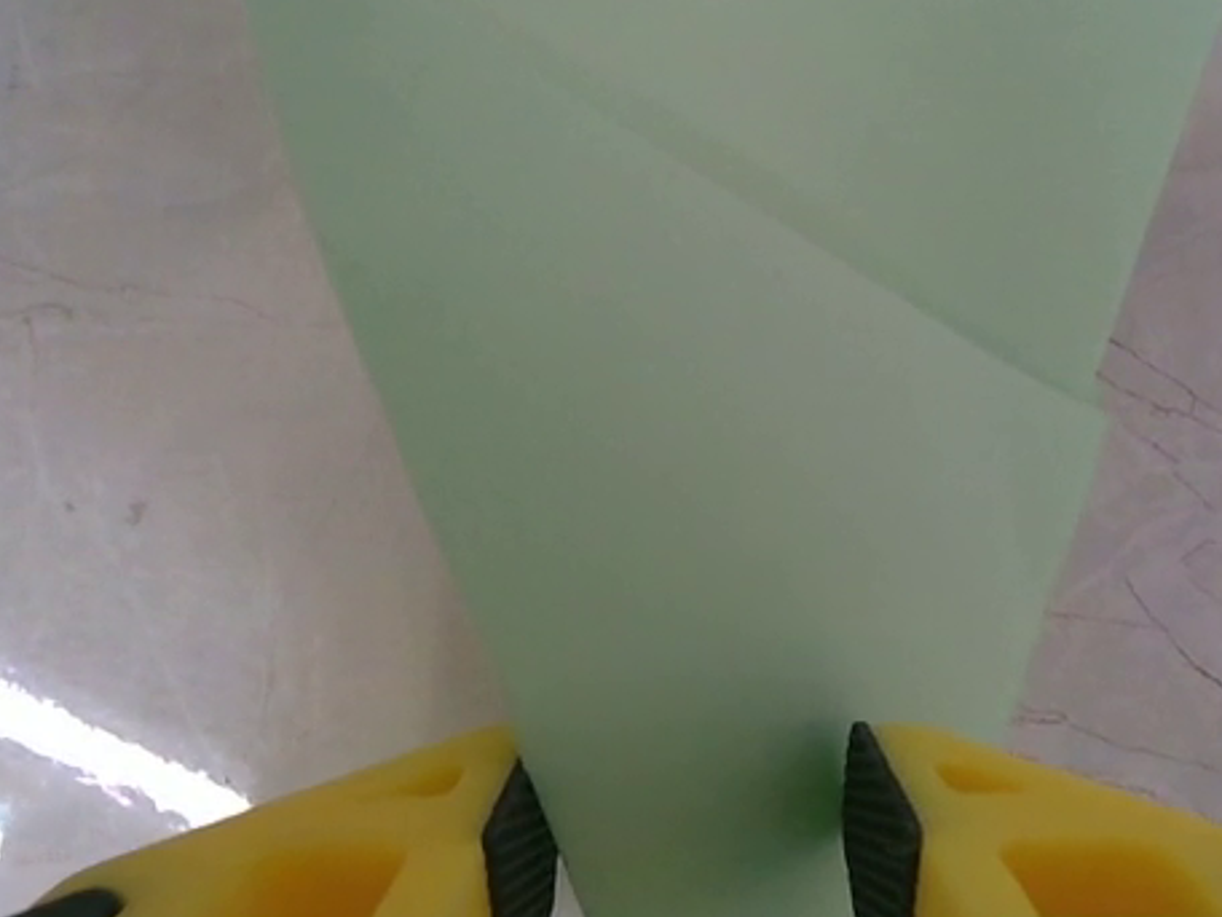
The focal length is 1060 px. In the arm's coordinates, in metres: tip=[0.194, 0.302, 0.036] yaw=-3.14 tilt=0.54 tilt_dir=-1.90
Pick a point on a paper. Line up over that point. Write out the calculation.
Paper: pixel (724, 352)
Going straight down, the gripper lands at: (662, 717)
Offset right in the image ~ 0.007 m
Offset up in the image ~ 0.039 m
Image right, in the arm's axes = (cos(yaw), sin(yaw)) = (cos(-3.14), sin(-3.14)) = (-1.000, -0.002)
Image up, in the arm's axes = (-sin(yaw), cos(yaw)) = (0.002, -1.000)
Move = offset right * image right + offset up * image up = 0.007 * (-1.000, -0.002) + 0.039 * (0.002, -1.000) = (-0.007, -0.039) m
Target = tip + move = (0.194, 0.302) + (-0.007, -0.039) = (0.187, 0.263) m
Length of the move = sqrt((-0.007)**2 + (-0.039)**2) = 0.040 m
Lined up before moving (within 0.02 m)? 0.040 >= 0.02, so no
